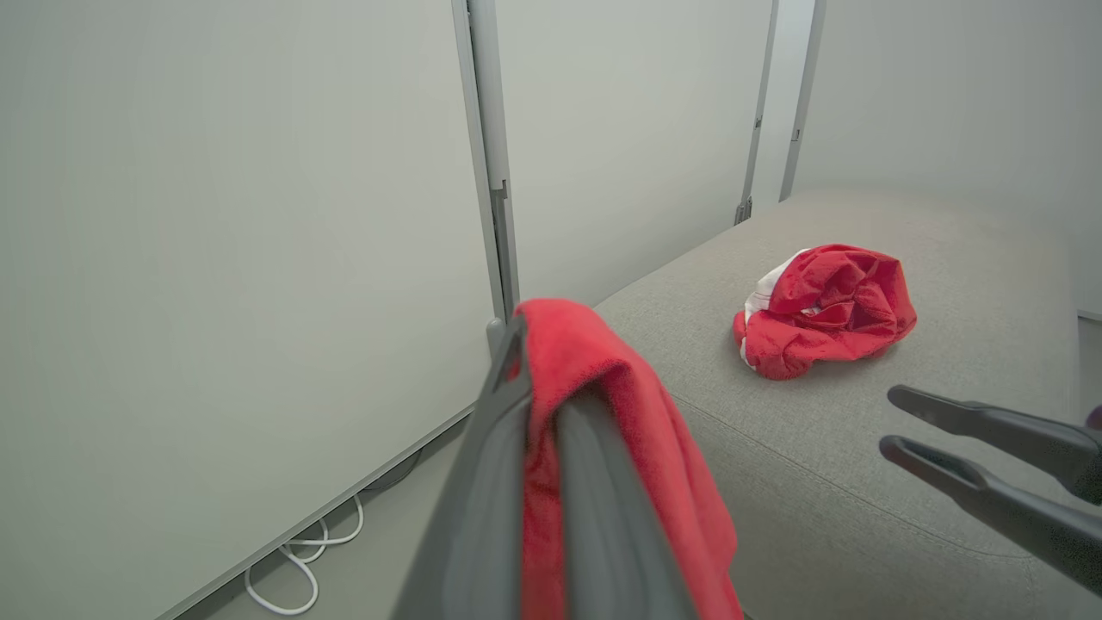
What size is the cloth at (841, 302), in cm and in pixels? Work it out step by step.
Actual size ≈ 19.1 cm
Opposite edges: (735, 330), (905, 286)
Size in pixels = √((905 - 735)² + (330 - 286)²) = 176 px
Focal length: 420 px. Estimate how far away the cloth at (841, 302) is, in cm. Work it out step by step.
Depth = focal length · actual size / size in pixels = 420 · 19.1 / 176 = 45.6 cm
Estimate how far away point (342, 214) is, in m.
0.563
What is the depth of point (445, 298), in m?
0.726
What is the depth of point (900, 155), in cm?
112.4
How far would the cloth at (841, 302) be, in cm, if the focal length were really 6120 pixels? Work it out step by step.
Depth = focal length · actual size / size in pixels = 6120 · 19.1 / 176 = 664.2 cm
